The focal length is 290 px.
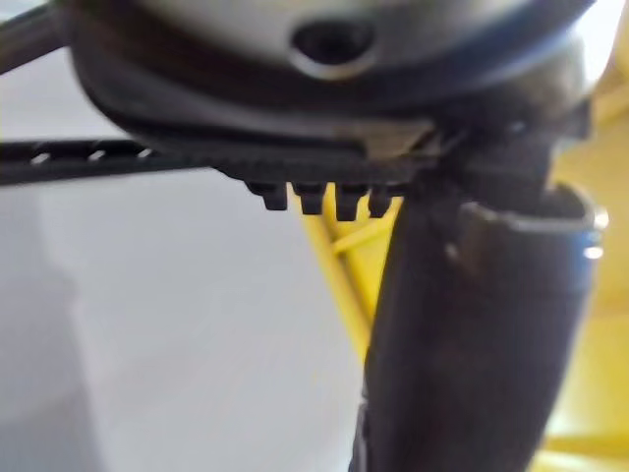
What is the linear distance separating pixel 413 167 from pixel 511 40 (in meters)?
0.022

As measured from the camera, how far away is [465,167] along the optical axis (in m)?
0.051

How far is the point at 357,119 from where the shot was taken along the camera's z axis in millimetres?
45

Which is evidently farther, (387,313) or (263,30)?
(387,313)

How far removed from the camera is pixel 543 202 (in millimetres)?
50

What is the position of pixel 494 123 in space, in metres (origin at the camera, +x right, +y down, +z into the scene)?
(0.027, -0.021, 0.047)

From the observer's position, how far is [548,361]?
0.055 m

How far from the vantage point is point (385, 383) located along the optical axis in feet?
0.215

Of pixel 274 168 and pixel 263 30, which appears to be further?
pixel 274 168

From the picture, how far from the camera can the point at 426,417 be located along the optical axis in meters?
0.061

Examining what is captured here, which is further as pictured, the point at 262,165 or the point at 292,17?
the point at 262,165

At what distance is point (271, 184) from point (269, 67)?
0.048m

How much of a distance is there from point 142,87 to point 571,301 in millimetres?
79

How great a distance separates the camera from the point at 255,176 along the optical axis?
2.93 inches

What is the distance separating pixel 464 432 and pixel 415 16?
0.073 meters

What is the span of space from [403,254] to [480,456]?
0.147 feet

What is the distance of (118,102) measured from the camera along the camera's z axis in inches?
1.81

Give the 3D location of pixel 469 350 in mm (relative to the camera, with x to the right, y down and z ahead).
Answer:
(27, 19, 56)

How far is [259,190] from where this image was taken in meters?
0.104

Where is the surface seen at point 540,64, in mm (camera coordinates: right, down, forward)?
(31, -27, 43)
